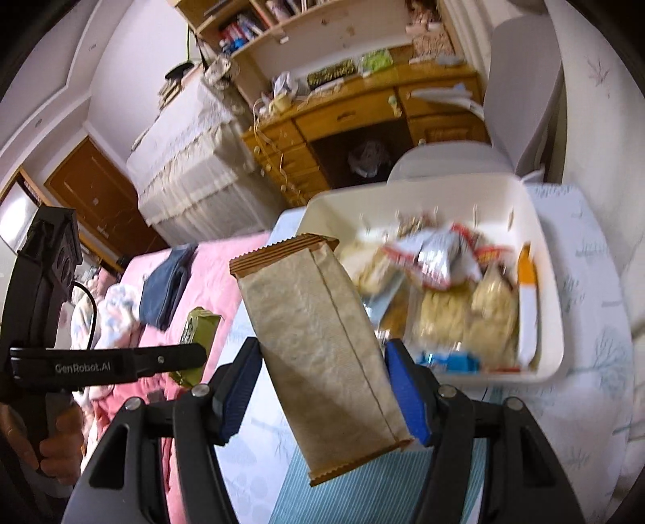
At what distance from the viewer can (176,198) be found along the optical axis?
152.1cm

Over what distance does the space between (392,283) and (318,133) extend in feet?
3.26

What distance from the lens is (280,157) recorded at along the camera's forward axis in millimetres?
1172

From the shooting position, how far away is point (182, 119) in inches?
44.14

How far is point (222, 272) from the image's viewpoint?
0.78 m

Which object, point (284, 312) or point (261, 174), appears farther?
point (261, 174)

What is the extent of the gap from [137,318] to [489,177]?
127.6cm

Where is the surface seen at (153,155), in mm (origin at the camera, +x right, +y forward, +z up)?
(-1324, 1410, 946)

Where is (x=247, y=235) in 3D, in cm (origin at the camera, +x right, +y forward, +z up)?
(-53.1, 164.9, 29.5)

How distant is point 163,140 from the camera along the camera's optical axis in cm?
128.1

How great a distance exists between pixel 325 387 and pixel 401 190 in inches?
11.58

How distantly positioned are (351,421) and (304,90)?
4.653ft

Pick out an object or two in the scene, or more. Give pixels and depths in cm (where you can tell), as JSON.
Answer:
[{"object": "tan packet", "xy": [319, 347], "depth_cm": 10.5}, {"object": "white bin", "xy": [540, 258]}]

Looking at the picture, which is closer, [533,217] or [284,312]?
[284,312]

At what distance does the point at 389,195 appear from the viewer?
332 millimetres

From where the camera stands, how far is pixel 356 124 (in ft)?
2.99

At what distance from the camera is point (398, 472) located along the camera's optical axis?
0.20 meters

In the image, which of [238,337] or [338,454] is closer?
[338,454]
